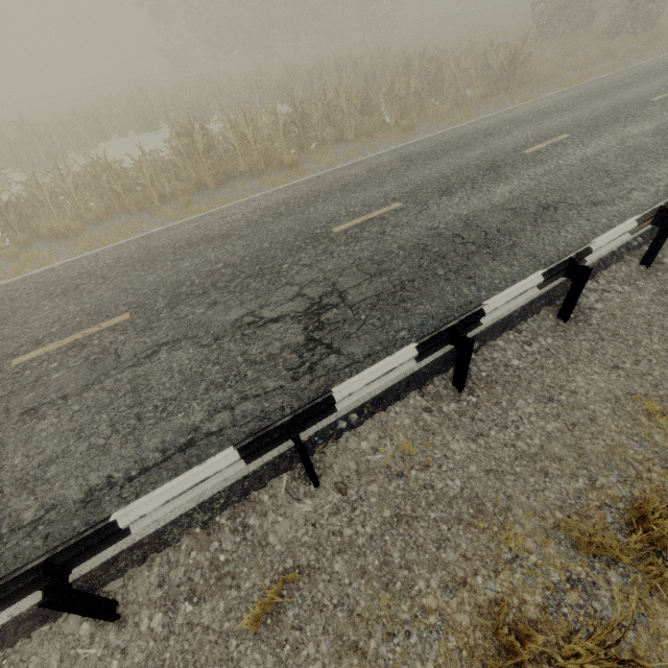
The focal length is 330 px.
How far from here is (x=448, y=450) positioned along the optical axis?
360 centimetres

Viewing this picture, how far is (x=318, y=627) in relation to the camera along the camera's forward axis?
8.84 ft

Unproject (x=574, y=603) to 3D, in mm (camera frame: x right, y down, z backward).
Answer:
(1875, 2103, -2604)

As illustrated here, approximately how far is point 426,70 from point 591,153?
1114 centimetres

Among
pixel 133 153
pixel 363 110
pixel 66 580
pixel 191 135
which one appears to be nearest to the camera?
pixel 66 580

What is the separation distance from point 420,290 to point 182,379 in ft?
12.2

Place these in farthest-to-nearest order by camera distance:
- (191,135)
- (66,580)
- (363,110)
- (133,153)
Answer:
(133,153), (363,110), (191,135), (66,580)

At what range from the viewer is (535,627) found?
2.54 meters

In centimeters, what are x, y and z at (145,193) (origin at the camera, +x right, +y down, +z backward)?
(-561, -418, -994)

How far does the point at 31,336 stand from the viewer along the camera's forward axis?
18.4 ft

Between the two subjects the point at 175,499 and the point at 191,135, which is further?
the point at 191,135

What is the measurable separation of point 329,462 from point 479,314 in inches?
93.3

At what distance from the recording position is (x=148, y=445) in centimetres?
387

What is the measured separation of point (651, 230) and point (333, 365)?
6.10 m

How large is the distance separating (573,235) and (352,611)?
6.48 meters

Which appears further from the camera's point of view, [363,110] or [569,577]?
[363,110]

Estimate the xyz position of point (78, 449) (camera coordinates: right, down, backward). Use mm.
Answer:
(-3006, 1358, -3934)

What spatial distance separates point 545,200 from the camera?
22.2ft

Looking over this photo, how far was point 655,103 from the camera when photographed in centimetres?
1009

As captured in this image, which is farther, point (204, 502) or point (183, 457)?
point (183, 457)

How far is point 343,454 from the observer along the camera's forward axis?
3666 mm

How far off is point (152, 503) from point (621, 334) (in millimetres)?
5710
